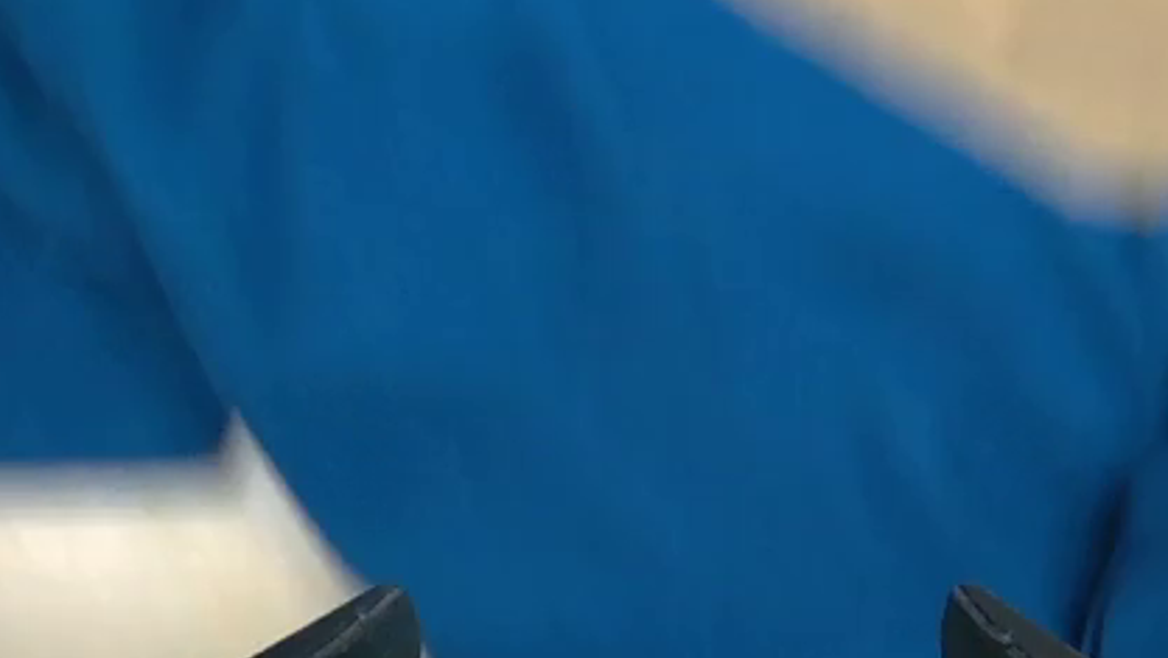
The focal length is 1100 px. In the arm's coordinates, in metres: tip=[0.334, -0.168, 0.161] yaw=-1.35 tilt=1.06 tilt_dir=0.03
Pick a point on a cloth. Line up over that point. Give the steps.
Cloth: at (247, 105)
Going straight down, the gripper lands at: (519, 628)
Error right in the image ≈ -0.072 m
Error up in the image ≈ 0.131 m
Image right, in the arm's axes = (cos(yaw), sin(yaw)) = (cos(-1.35), sin(-1.35)) = (0.219, -0.976)
Image up, in the arm's axes = (-sin(yaw), cos(yaw)) = (0.976, 0.219)
Move = error right · image right + error up · image up = -0.072 · (0.219, -0.976) + 0.131 · (0.976, 0.219) = (0.112, 0.099) m
New position = tip + move = (0.334, -0.168) + (0.112, 0.099) = (0.446, -0.069) m
Length of the move = √(0.112² + 0.099²) = 0.149 m
Lined up already (within 0.02 m)? 0.149 ≥ 0.02, so no
